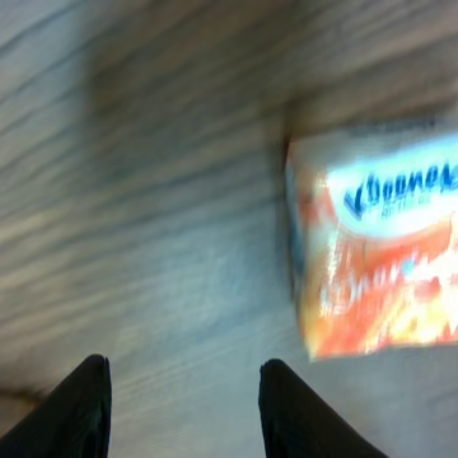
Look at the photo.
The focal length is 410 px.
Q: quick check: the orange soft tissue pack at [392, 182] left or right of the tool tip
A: Right.
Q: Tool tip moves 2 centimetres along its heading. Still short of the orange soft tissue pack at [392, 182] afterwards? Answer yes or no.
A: Yes.
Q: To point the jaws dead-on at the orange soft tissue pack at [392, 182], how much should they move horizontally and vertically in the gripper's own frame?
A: 5.4 centimetres right / 3.6 centimetres up.
